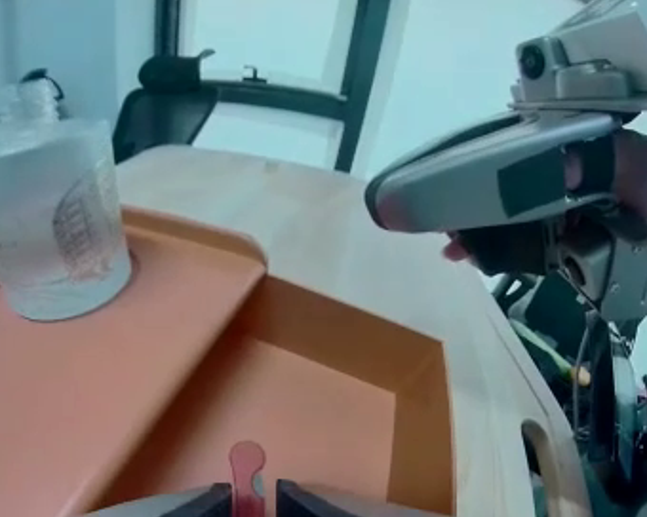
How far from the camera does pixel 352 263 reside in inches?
13.84

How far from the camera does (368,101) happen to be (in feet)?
3.806

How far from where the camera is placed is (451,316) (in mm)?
314

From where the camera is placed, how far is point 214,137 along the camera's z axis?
134.1 cm

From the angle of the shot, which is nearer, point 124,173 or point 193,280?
point 193,280

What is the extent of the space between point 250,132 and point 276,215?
1.076 m

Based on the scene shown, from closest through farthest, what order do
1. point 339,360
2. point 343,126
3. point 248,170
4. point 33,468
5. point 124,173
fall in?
point 33,468 → point 339,360 → point 124,173 → point 248,170 → point 343,126

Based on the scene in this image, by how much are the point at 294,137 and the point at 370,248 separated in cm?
107.6

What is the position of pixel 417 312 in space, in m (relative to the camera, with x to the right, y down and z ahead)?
(0.098, 0.052, 0.299)

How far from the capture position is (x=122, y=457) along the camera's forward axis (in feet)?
0.179

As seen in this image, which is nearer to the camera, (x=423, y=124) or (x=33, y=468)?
(x=33, y=468)

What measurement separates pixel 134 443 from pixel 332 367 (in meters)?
0.146

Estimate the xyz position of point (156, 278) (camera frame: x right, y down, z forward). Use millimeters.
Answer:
(-82, 7, 128)

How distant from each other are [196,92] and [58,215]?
104.1cm

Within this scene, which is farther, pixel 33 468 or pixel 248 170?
pixel 248 170

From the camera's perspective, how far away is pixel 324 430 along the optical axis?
15.1cm

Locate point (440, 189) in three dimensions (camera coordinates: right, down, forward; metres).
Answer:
(0.044, -0.027, 0.114)

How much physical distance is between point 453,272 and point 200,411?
38.4cm

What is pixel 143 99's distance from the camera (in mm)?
954

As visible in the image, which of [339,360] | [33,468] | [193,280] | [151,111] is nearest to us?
[33,468]

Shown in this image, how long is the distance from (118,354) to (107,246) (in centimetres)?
4.5

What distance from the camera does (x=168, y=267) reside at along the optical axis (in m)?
0.138

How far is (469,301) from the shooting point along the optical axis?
357 mm
